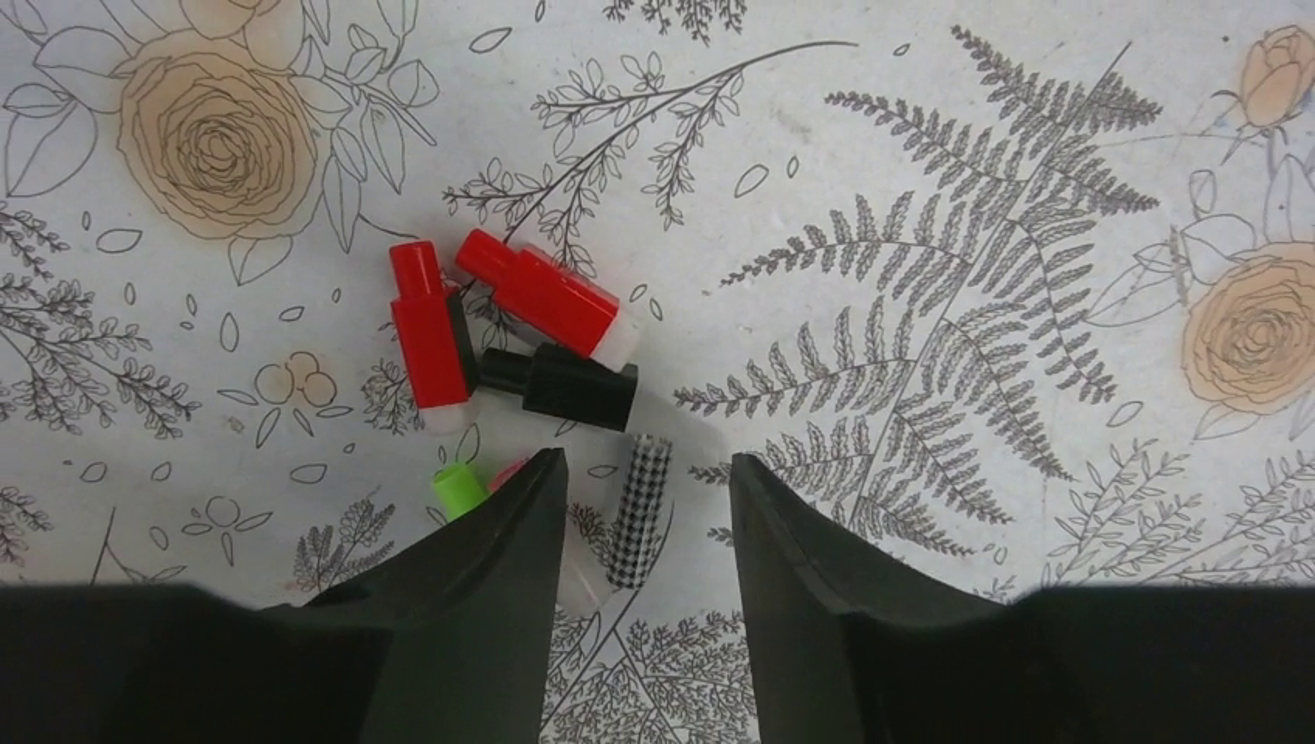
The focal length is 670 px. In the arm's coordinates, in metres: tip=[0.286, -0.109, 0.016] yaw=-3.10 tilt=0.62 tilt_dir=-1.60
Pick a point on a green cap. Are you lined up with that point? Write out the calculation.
Green cap: at (458, 489)
Spot straight below the gripper: (650, 454)
Offset right in the picture ≈ -0.043 m
Offset up in the picture ≈ -0.006 m
Picture right, in the arm's axes = (cos(yaw), sin(yaw)) = (cos(-3.10), sin(-3.10)) = (-0.999, -0.042)
Picture up, in the arm's axes = (-sin(yaw), cos(yaw)) = (0.042, -0.999)
Move = offset right · picture right + offset up · picture up = -0.043 · (-0.999, -0.042) + (-0.006) · (0.042, -0.999) = (0.043, 0.008) m
Target = tip + move = (0.286, -0.109) + (0.043, 0.008) = (0.329, -0.101) m
Distance to move = √(0.043² + 0.008²) = 0.044 m
Lined up (within 0.02 m)? 0.044 ≥ 0.02, so no
